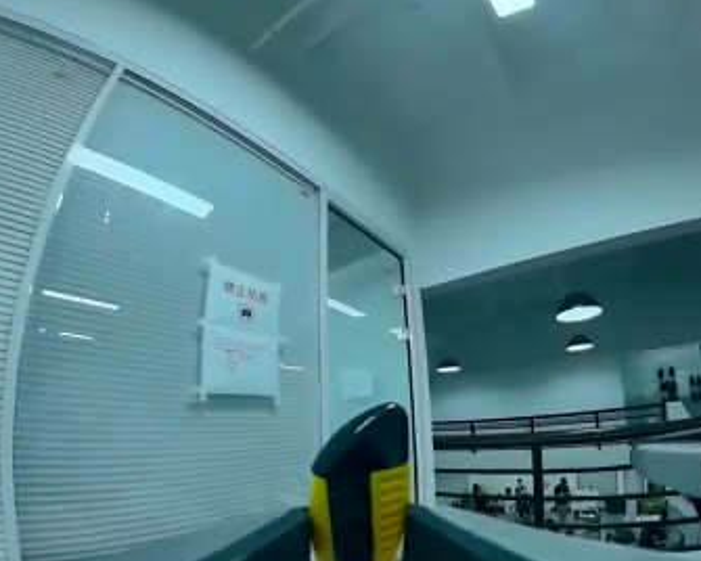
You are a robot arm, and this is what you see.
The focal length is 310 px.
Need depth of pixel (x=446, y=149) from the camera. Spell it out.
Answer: nine feet
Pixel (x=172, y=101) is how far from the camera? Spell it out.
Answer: four feet
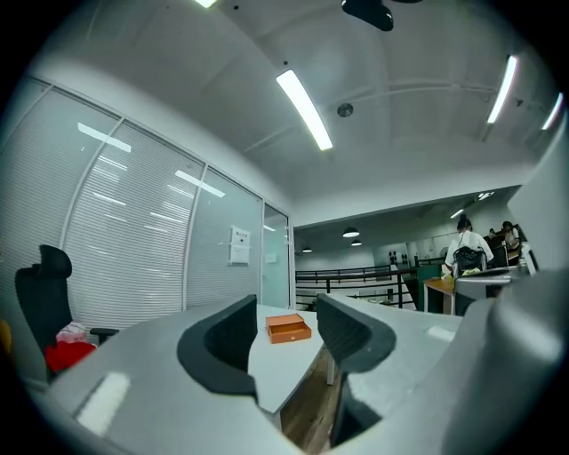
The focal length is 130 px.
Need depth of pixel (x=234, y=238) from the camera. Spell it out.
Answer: five feet
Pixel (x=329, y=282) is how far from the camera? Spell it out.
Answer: eight feet
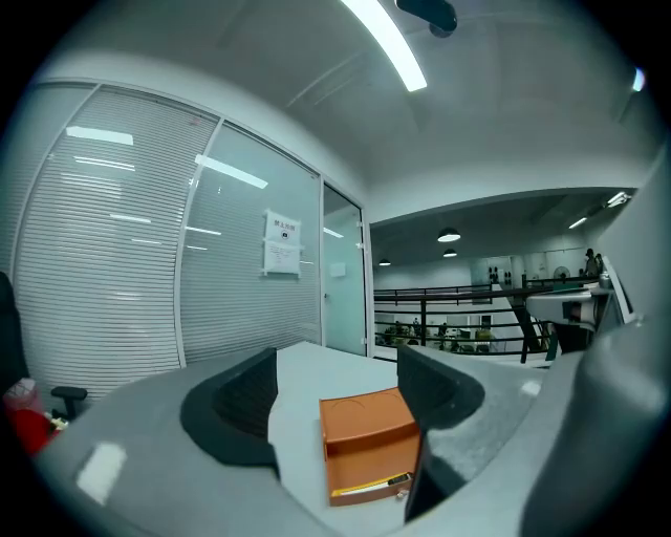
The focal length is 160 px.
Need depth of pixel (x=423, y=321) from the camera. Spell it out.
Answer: six feet
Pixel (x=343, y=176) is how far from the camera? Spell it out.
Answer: six feet
